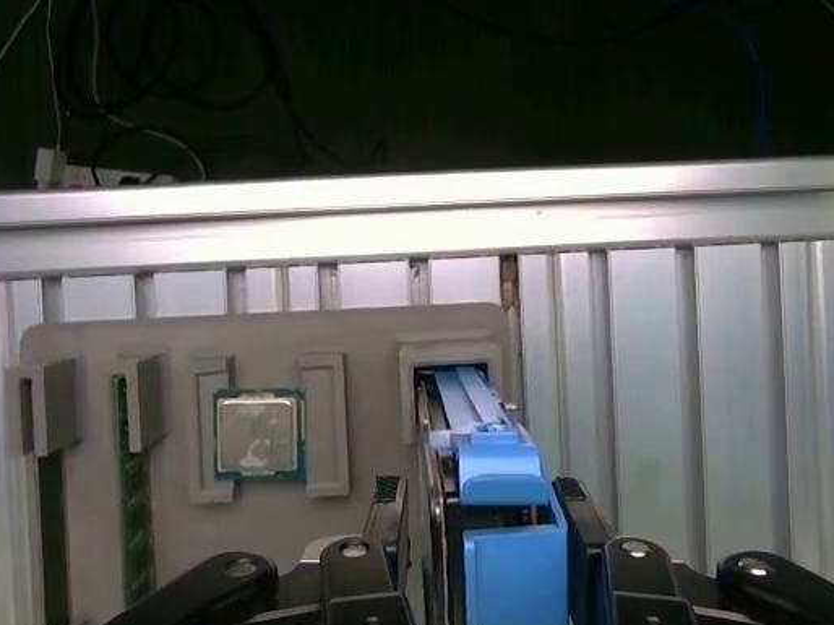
Where in the image can you see the processor chip?
(x=258, y=435)

